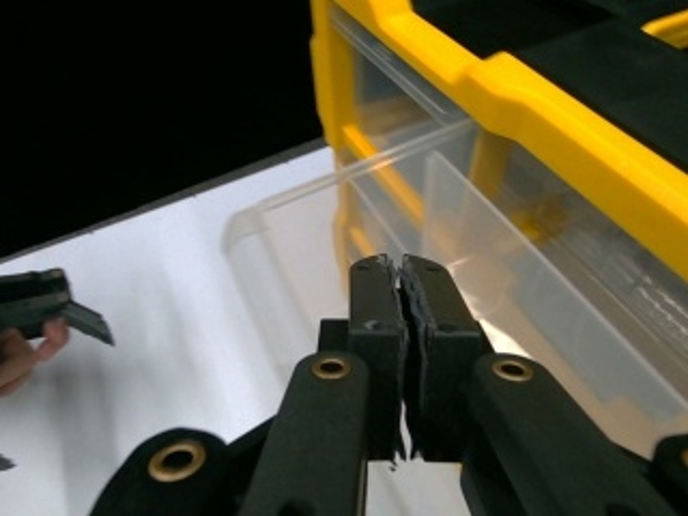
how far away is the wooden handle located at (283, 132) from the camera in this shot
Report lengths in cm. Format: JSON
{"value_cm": null}

